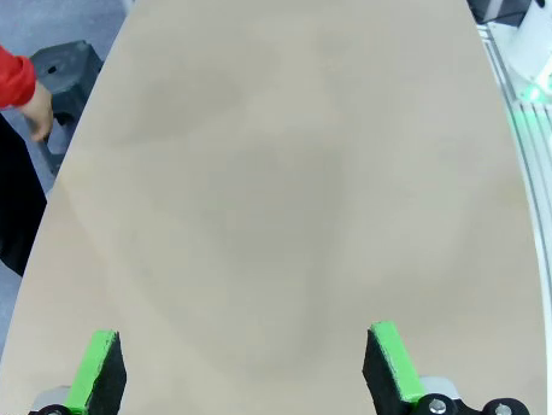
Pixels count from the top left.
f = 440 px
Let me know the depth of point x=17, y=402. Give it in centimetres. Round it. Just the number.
38
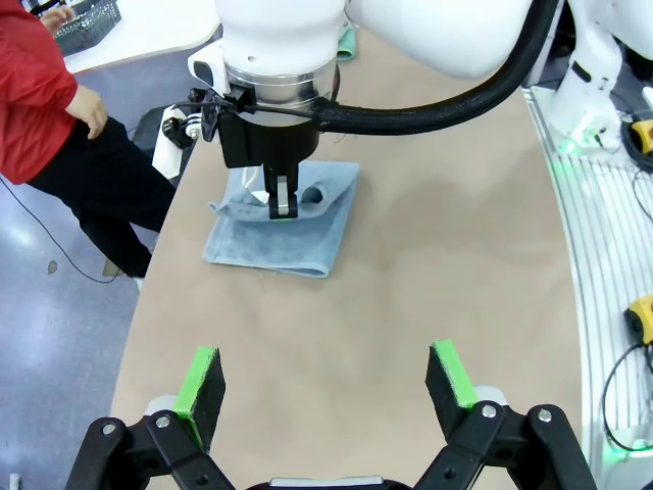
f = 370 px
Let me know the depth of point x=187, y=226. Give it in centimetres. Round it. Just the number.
52
